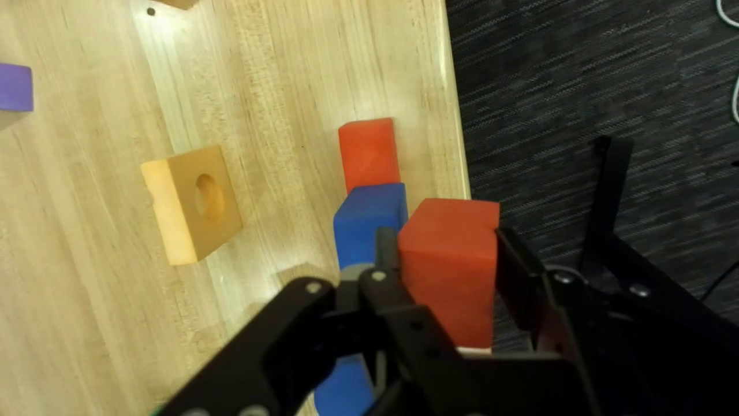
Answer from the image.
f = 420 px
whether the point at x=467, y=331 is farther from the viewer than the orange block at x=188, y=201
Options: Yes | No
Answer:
No
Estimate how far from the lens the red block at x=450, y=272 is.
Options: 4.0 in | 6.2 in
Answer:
6.2 in
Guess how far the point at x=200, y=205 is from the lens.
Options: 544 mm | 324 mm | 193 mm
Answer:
324 mm
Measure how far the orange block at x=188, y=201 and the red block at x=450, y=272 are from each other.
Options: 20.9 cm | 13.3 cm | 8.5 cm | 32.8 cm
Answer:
20.9 cm
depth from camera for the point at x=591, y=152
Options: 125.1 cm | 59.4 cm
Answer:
125.1 cm
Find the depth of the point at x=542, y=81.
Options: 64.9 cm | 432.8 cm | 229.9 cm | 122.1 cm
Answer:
122.1 cm
